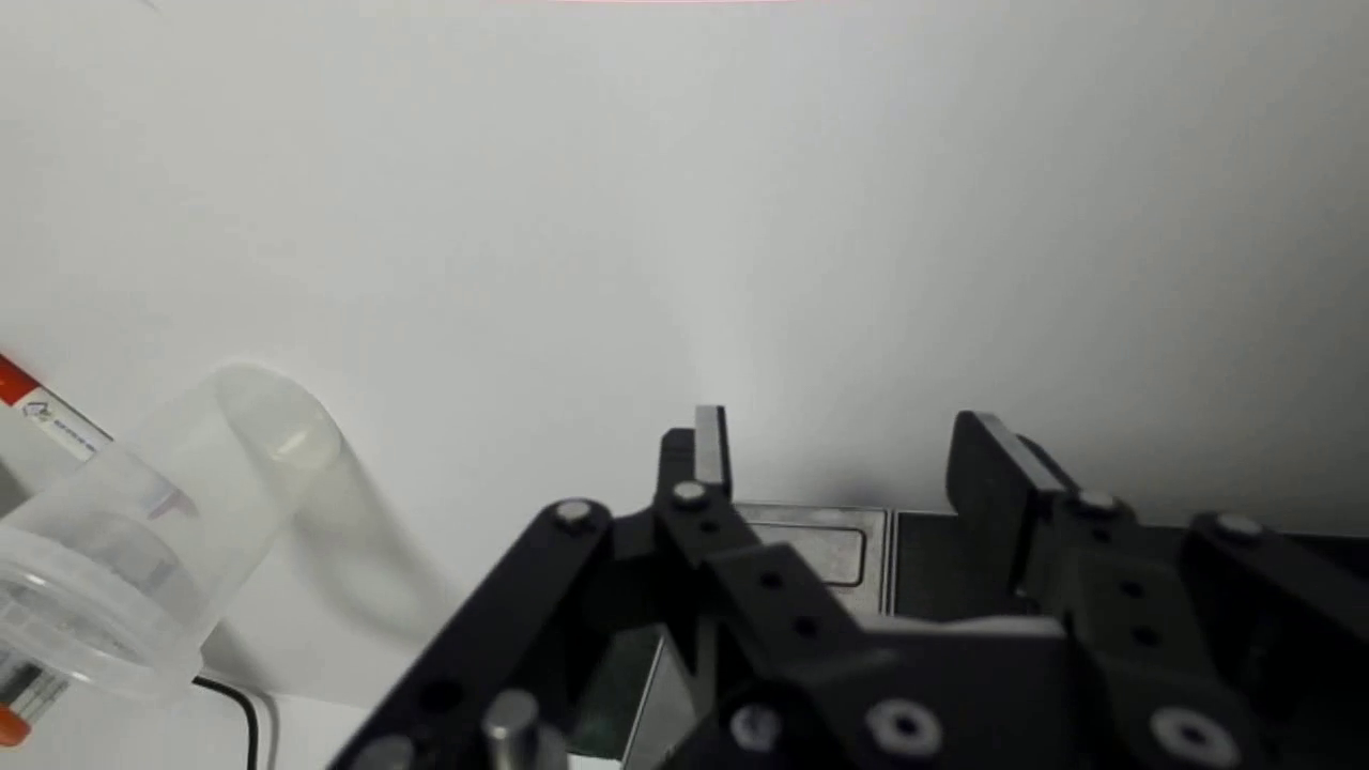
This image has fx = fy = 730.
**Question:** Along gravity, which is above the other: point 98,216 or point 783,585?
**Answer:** It's point 783,585.

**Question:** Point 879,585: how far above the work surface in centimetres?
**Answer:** It's 5.3cm up.

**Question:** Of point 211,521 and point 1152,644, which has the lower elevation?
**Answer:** It's point 211,521.

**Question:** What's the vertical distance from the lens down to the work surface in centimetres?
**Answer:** It's 22.5cm up.

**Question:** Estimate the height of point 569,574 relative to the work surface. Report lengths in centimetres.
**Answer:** Its height is 16.7cm.

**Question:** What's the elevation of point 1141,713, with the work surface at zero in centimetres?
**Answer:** Its height is 17.9cm.

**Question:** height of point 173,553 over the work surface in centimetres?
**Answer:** It's 9.6cm up.

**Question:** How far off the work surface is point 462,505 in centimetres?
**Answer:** Its height is 0.0cm.

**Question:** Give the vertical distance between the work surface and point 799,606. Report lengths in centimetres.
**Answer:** Its height is 17.0cm.

